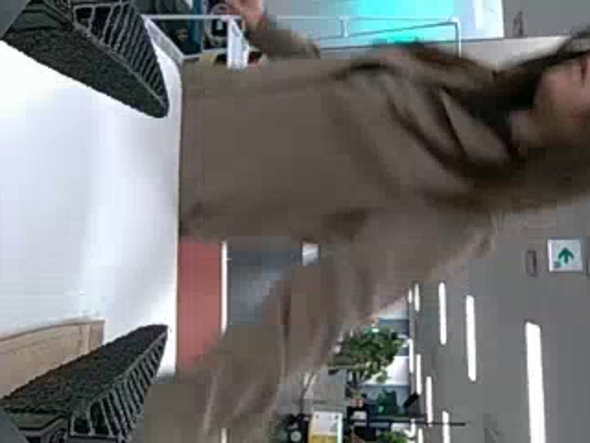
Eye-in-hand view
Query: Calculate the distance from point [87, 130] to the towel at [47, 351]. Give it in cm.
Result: The segment joining point [87, 130] and the towel at [47, 351] has a length of 23.1 cm.
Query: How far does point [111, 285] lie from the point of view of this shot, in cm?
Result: The photo places point [111, 285] at a depth of 49.4 cm.
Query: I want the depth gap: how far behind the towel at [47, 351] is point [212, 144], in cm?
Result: The depth of point [212, 144] exceeds that of the towel at [47, 351] by 29.8 cm.
